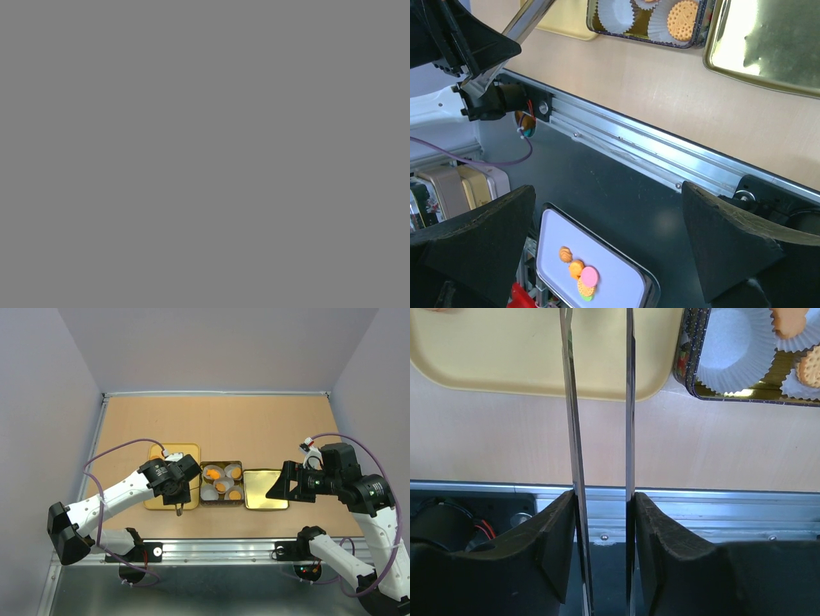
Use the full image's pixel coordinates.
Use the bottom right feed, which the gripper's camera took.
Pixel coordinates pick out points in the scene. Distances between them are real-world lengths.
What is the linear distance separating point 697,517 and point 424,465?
328 millimetres

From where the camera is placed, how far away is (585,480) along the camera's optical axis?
0.303 metres

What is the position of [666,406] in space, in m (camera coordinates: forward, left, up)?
(0.263, -0.051, 0.055)

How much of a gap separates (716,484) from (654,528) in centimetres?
25.5

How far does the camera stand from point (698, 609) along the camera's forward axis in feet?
0.143

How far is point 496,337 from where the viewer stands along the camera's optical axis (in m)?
0.219

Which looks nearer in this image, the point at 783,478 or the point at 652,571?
the point at 652,571

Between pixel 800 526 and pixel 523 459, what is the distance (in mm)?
386

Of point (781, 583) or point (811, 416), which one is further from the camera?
point (811, 416)

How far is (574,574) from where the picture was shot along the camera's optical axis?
0.384 m

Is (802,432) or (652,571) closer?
(652,571)

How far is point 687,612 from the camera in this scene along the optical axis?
0.050m

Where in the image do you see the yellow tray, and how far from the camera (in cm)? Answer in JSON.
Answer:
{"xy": [500, 350], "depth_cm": 22.4}

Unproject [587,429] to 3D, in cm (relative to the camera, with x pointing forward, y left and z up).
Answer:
(27.0, 2.8, 3.3)

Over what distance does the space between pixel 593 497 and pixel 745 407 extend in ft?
0.638

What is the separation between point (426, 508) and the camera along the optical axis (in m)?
0.277

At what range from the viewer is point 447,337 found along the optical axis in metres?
0.217

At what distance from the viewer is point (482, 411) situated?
0.829 ft

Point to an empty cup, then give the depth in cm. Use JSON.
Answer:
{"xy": [734, 344], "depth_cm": 22.7}
